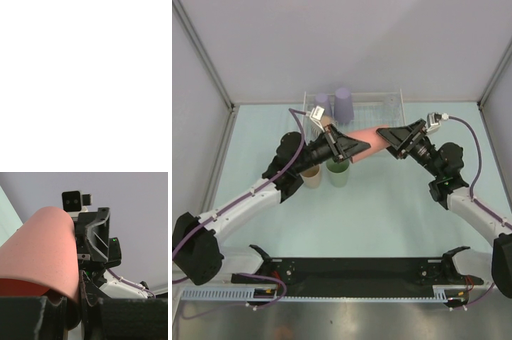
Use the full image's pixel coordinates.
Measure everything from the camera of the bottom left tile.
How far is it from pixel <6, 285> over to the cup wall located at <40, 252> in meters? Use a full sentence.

The straight-line distance between pixel <6, 285> and the cup wall located at <40, 252> is 0.057 m.

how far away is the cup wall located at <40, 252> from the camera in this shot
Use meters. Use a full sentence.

The camera is separated from the cup wall located at <40, 252> by 0.091 m.

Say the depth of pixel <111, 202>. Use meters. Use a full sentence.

Pixel <111, 202> lies at roughly 0.655 m from the camera.

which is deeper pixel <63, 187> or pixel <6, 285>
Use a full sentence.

In terms of distance to the camera, between pixel <63, 187> and pixel <6, 285> the larger belongs to pixel <63, 187>.

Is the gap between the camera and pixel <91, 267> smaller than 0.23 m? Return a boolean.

false

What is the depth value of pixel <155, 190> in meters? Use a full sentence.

The camera is separated from pixel <155, 190> by 0.620 m.

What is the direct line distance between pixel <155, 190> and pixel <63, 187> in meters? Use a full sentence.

Taking depth into account, pixel <155, 190> and pixel <63, 187> are 0.417 m apart.

